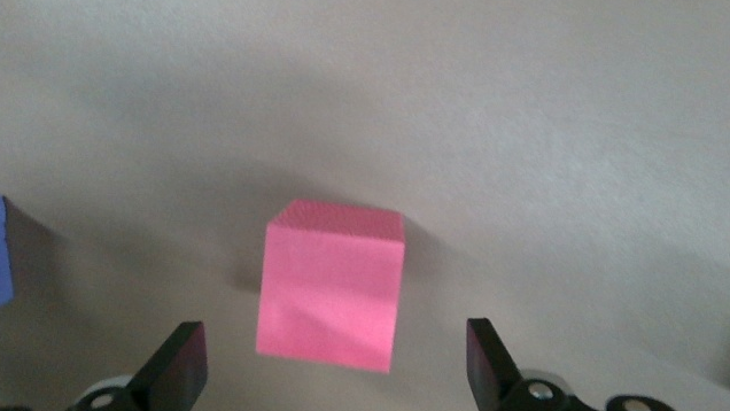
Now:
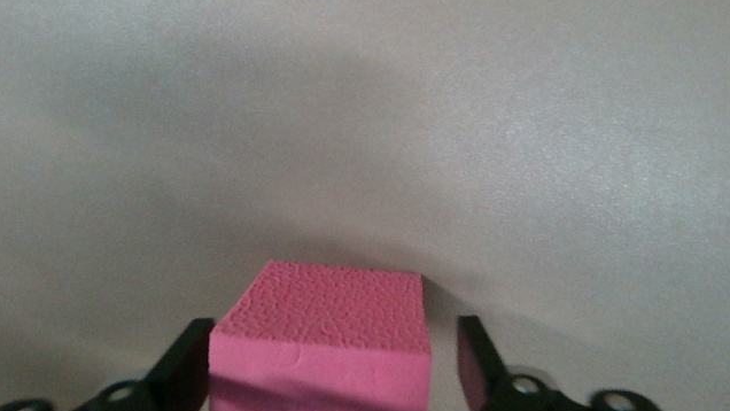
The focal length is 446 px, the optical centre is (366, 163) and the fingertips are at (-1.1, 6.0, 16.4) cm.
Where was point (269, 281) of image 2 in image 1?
[298, 208]
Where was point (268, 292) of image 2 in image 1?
[298, 212]
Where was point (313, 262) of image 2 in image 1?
[326, 200]
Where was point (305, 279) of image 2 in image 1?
[322, 209]
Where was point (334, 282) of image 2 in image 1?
[342, 212]
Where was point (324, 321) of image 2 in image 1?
[338, 226]
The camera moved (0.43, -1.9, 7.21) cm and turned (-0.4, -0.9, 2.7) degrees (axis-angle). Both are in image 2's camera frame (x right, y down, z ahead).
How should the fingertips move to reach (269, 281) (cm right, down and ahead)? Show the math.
Match in image 1: (298, 208)
Lens distortion: small
Without the rotation = (298, 208) rotated by (0.4, 0.9, -2.7) degrees = (307, 208)
Parallax in y = 208 − 281 = -73 px
Pixels from centre = 208 − 163 = 45 px
Depth = (focal length × move down − pixels from centre × move ahead) ÷ parallax = (446 × (-1.9) − 45 × 7.21) ÷ (-73) = (-847.4 − 324.45) ÷ (-73) = -1171.85 ÷ (-73) = 16.1 cm
Right of the camera = (x − centre x) × depth ÷ focal length = (269 − 366) × 16.1 ÷ 446 = -3.5 cm
Down from the camera = (y − centre y) × depth ÷ focal length = (281 − 163) × 16.1 ÷ 446 = 4.3 cm
Offset = (right, down, depth) − fingertips = (-3.5, 4.3, 16.1) − (-1.1, 6.0, 16.4) = (-2.4, -1.7, -0.3) cm
If I closed now, would that point be between the fingertips? maybe
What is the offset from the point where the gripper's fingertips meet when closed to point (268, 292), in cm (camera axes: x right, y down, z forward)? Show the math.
Match in image 1: (298, 212)
Lens distortion: small
Without the rotation = (298, 212) rotated by (0.4, 0.9, -2.7) degrees = (307, 212)
Parallax in y = 212 − 292 = -80 px
Pixels from centre = 212 − 163 = 49 px
Depth = (focal length × move down − pixels from centre × move ahead) ÷ parallax = (446 × (-1.9) − 49 × 7.21) ÷ (-80) = (-847.4 − 353.29) ÷ (-80) = -1200.69 ÷ (-80) = 15.0 cm
Right of the camera = (x − centre x) × depth ÷ focal length = (268 − 366) × 15.0 ÷ 446 = -3.3 cm
Down from the camera = (y − centre y) × depth ÷ focal length = (292 − 163) × 15.0 ÷ 446 = 4.3 cm
Offset = (right, down, depth) − fingertips = (-3.3, 4.3, 15.0) − (-1.1, 6.0, 16.4) = (-2.2, -1.7, -1.4) cm
If I closed now, would that point be between the fingertips? no
